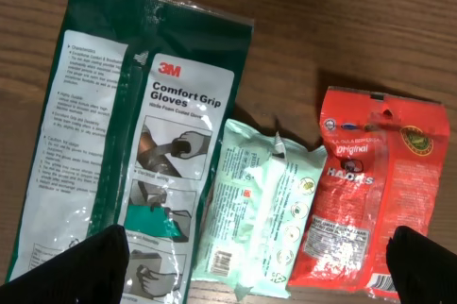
Would the gripper have to move left or right to meet the barcode at <221, 261>?

Left

Does the direction the gripper faces take it within 2 inches of the red snack packet at <384, 130>? (yes/no)

No

aligned with the mint wipes pack at <269, 170> within 1.5 inches? (yes/no)

No

How far does the TCP still need to travel forward to reach the level of the red snack packet at <384, 130>, in inches?

Roughly 5.5 inches

